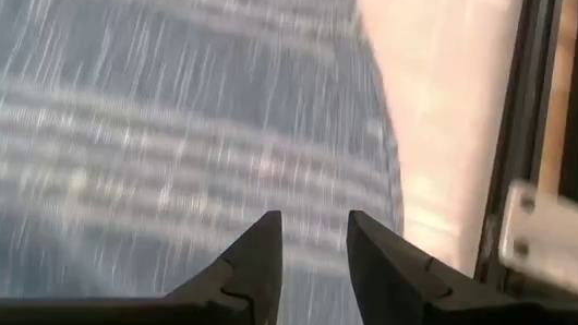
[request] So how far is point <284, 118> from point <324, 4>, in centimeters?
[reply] About 9.5 cm.
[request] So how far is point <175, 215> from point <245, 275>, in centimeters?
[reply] About 14.1 cm.
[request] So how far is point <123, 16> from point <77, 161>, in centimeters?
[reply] About 9.8 cm.
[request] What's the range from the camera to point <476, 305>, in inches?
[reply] About 2.2 in.
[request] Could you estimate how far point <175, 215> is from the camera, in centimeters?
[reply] About 19.4 cm.
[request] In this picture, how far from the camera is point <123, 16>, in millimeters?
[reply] About 222 mm.
